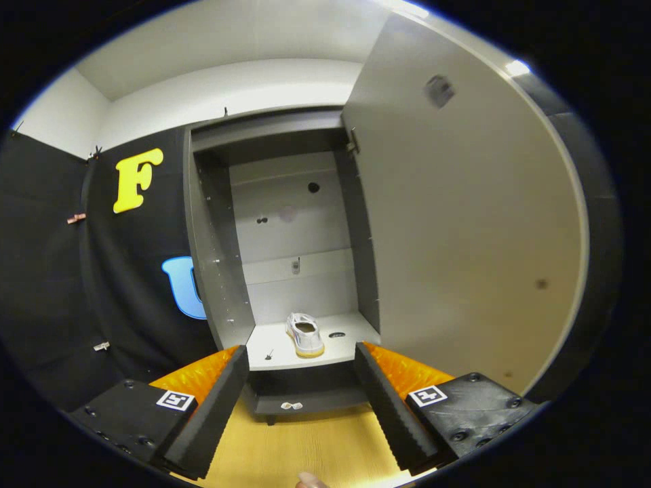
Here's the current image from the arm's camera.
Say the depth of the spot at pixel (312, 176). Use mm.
Approx. 660 millimetres
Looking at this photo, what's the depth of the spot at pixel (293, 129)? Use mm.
Approx. 387 millimetres
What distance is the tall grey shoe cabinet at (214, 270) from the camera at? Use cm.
Approx. 42.1 centimetres
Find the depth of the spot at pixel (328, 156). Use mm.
Approx. 661 millimetres
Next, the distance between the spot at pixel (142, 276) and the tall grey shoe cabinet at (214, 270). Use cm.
Approx. 55.5 centimetres
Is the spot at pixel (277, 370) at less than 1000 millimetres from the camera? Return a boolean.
True
